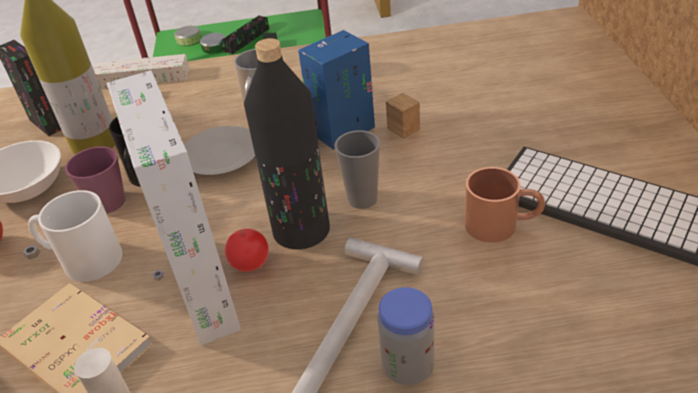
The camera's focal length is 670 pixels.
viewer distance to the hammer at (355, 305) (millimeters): 868
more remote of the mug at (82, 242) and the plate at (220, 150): plate
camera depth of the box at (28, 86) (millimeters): 1207
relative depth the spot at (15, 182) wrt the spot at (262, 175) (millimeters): 251
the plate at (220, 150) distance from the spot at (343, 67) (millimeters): 272
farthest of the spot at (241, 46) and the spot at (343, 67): spot at (241, 46)
